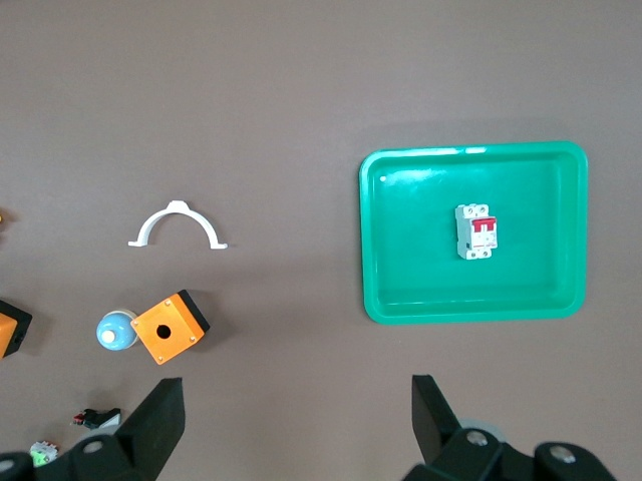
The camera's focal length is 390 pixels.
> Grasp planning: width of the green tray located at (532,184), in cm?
Maybe 32.8 centimeters.
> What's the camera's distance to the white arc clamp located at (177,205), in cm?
About 59.5 centimeters from the camera.
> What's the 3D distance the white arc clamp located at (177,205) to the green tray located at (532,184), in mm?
~544 millimeters
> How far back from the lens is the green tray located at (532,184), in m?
Close to 0.588 meters.
